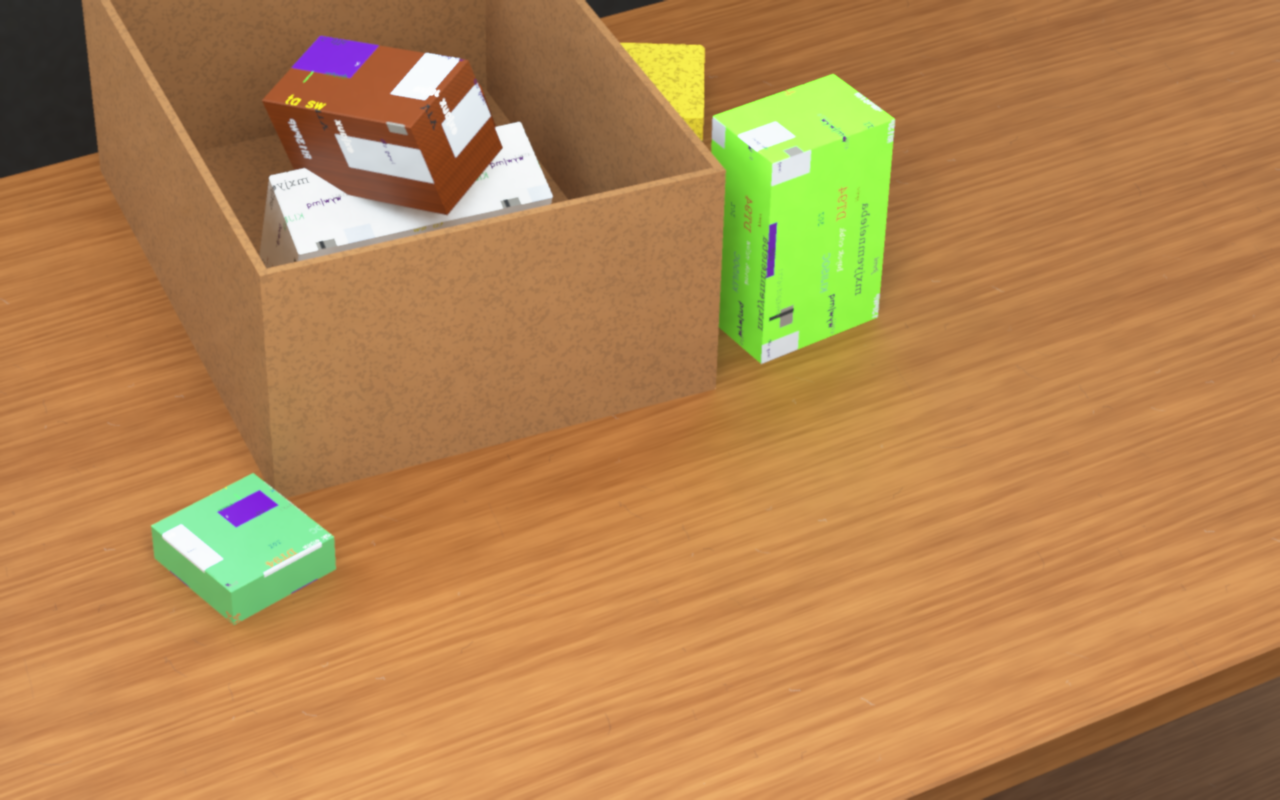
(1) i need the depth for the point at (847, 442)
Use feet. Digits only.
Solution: 6
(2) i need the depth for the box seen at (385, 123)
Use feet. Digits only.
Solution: 6
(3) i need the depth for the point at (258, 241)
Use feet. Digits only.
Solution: 7
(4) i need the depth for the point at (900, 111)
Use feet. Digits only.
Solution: 7
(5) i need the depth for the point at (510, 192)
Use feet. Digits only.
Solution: 6
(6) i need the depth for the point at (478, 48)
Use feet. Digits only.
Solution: 7
